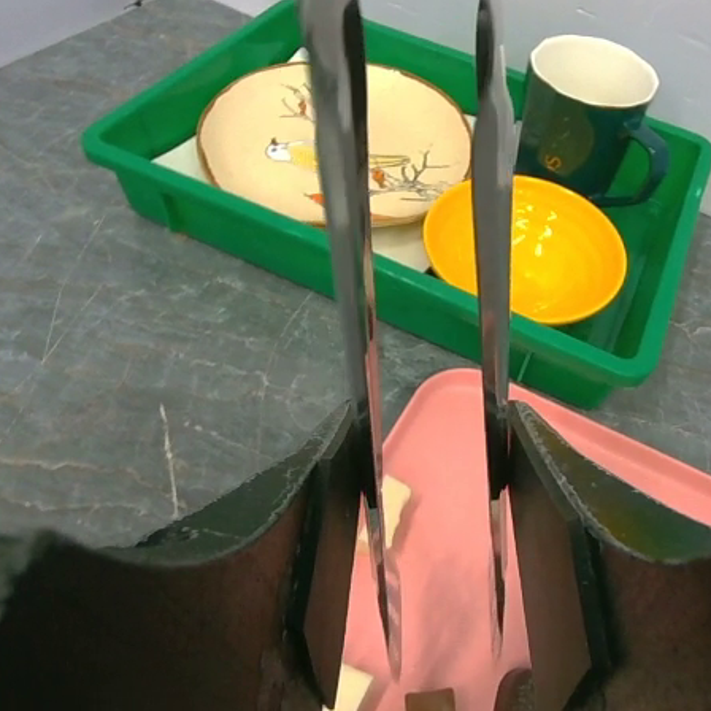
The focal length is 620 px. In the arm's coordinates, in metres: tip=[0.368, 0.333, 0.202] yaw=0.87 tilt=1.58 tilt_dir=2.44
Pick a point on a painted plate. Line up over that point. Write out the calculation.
Painted plate: at (257, 127)
Going straight down, the gripper lands at: (392, 624)
Error right in the image ≈ -0.119 m
Error up in the image ≈ 0.334 m
Image right, in the arm's axes = (cos(yaw), sin(yaw)) = (cos(0.87), sin(0.87)) = (0.645, 0.764)
Image up, in the arm's axes = (-sin(yaw), cos(yaw)) = (-0.764, 0.645)
Move = error right × image right + error up × image up = -0.119 × (0.645, 0.764) + 0.334 × (-0.764, 0.645) = (-0.332, 0.125) m
Target = tip + move = (0.368, 0.333) + (-0.332, 0.125) = (0.036, 0.458) m
Distance to move = √((-0.332)² + 0.125²) = 0.355 m
Already lined up (within 0.02 m)? 0.355 ≥ 0.02, so no
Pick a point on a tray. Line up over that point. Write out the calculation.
Tray: at (575, 362)
Going straight down, the gripper lands at: (392, 624)
Error right in the image ≈ 0.087 m
Error up in the image ≈ 0.118 m
Image right, in the arm's axes = (cos(yaw), sin(yaw)) = (cos(0.87), sin(0.87)) = (0.645, 0.764)
Image up, in the arm's axes = (-sin(yaw), cos(yaw)) = (-0.764, 0.645)
Move = error right × image right + error up × image up = 0.087 × (0.645, 0.764) + 0.118 × (-0.764, 0.645) = (-0.034, 0.143) m
Target = tip + move = (0.368, 0.333) + (-0.034, 0.143) = (0.334, 0.476) m
Distance to move = √((-0.034)² + 0.143²) = 0.147 m
Already lined up (within 0.02 m)? 0.147 ≥ 0.02, so no
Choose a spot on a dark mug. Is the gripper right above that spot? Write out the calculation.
Dark mug: at (613, 91)
Going straight down, the gripper lands at: (392, 624)
Error right in the image ≈ 0.127 m
Error up in the image ≈ 0.310 m
Image right, in the arm's axes = (cos(yaw), sin(yaw)) = (cos(0.87), sin(0.87)) = (0.645, 0.764)
Image up, in the arm's axes = (-sin(yaw), cos(yaw)) = (-0.764, 0.645)
Move = error right × image right + error up × image up = 0.127 × (0.645, 0.764) + 0.310 × (-0.764, 0.645) = (-0.155, 0.297) m
Target = tip + move = (0.368, 0.333) + (-0.155, 0.297) = (0.213, 0.630) m
Distance to move = √((-0.155)² + 0.297²) = 0.335 m
Lined up (within 0.02 m)? 0.335 ≥ 0.02, so no
